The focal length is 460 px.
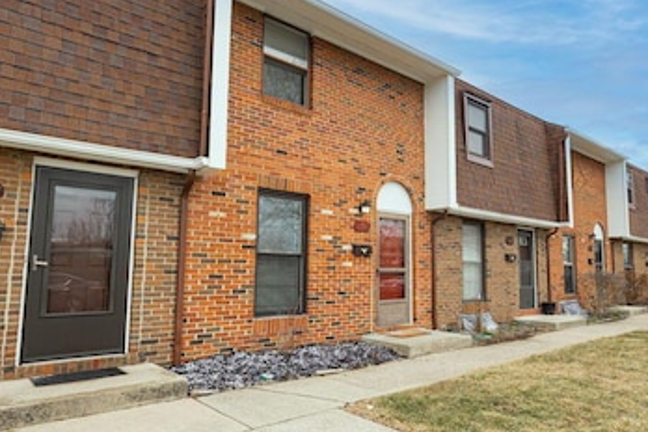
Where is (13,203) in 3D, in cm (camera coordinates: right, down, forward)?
(-313, -12, 530)

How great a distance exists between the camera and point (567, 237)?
13.4 metres

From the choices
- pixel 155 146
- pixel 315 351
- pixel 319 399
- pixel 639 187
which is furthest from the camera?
pixel 639 187

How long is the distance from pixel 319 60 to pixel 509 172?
19.0 feet

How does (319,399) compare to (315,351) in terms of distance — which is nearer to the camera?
(319,399)

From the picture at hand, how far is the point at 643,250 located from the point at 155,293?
1882cm

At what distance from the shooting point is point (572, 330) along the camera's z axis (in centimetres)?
984

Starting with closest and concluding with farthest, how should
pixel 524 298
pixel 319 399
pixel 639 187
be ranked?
pixel 319 399
pixel 524 298
pixel 639 187

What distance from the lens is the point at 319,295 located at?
24.3ft

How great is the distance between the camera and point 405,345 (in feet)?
23.5

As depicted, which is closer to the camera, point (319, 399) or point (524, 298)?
point (319, 399)

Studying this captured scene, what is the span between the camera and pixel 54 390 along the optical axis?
4.66 metres

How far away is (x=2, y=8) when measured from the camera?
5.21 metres

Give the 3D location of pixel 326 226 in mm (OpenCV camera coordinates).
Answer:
(115, 172, 7624)

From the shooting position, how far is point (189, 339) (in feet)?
20.0

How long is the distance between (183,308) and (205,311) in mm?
295

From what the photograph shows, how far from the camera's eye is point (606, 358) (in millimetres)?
6634

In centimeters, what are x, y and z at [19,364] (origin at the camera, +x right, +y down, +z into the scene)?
(-305, 152, 521)

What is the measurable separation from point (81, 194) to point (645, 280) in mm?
17950

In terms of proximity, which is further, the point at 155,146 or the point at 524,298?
the point at 524,298

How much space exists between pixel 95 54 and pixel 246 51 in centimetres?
212

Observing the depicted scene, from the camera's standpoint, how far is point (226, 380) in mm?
5525

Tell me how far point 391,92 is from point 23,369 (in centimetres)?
704
